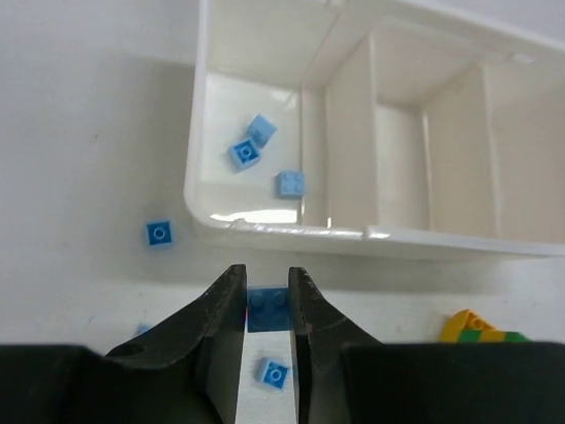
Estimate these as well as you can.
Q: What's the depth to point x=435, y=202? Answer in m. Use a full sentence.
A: Point x=435, y=202 lies at roughly 0.304 metres from the camera.
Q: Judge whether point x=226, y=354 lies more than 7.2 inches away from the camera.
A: No
